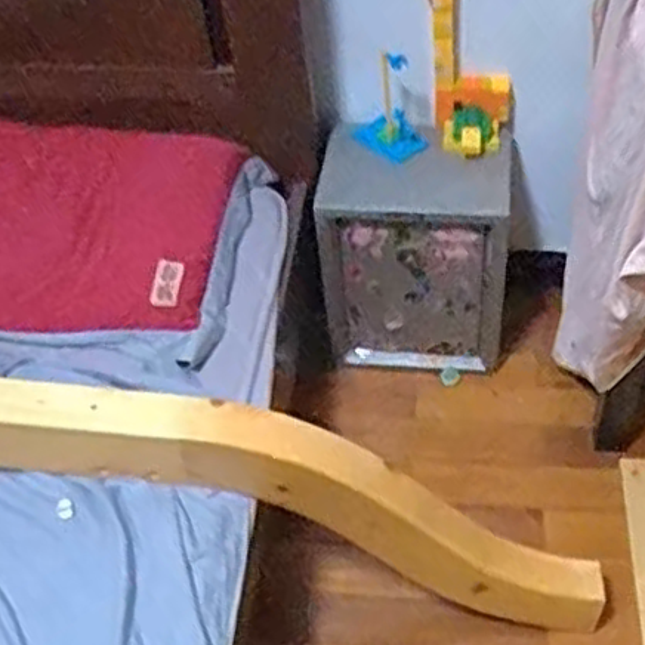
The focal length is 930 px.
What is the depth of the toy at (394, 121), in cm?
152.7
